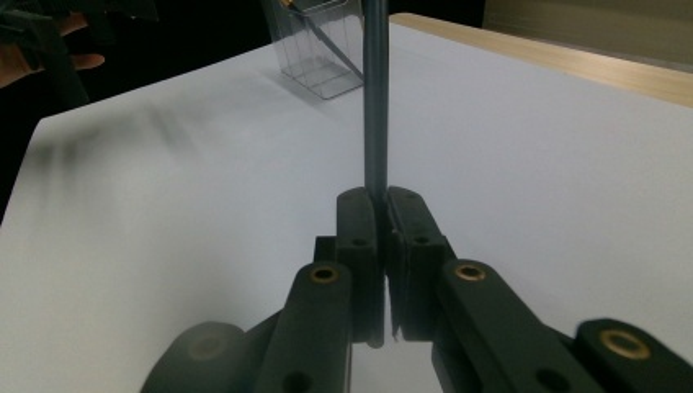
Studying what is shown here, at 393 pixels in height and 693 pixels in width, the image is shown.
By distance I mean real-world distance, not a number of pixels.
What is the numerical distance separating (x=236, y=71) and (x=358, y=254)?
473 mm

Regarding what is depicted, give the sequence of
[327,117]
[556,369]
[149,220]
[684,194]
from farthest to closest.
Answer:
[327,117], [149,220], [684,194], [556,369]

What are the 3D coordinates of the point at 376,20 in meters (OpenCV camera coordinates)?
(0.008, -0.043, 0.087)

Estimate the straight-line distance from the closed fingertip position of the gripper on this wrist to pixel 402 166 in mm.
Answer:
163

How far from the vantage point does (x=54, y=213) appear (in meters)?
0.299

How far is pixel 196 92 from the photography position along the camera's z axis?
0.451 m

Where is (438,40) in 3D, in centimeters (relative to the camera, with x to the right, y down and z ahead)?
(11.7, -19.6, 44.5)

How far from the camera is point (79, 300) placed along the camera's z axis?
0.726 feet

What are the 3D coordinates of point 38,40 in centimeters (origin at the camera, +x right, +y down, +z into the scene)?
(-20.6, -10.4, 23.7)

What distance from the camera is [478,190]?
0.235 m

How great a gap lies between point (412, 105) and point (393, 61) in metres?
0.113

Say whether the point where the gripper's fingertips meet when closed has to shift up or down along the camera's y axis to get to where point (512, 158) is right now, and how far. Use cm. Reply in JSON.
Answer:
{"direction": "up", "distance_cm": 3.4}

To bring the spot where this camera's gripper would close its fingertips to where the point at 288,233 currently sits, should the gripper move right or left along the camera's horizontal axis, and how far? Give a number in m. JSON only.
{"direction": "left", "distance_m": 0.047}

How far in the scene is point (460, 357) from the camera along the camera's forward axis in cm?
6.6

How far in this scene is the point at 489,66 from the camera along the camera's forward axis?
0.370 m

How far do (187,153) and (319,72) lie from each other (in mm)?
151

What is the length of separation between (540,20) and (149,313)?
4.750 feet

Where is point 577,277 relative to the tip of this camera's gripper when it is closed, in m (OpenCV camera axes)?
(0.107, 0.034, 0.064)

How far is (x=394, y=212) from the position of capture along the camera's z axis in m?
0.088

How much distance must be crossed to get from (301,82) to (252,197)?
184 millimetres

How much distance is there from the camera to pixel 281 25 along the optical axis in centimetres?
37.2

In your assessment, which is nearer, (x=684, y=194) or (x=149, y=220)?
(x=684, y=194)

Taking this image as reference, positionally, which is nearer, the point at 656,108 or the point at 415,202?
the point at 415,202

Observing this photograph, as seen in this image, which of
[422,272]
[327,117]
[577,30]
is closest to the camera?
[422,272]

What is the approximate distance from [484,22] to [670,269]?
4.617 ft

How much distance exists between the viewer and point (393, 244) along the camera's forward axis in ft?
0.277

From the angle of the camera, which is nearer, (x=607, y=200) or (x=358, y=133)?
(x=607, y=200)
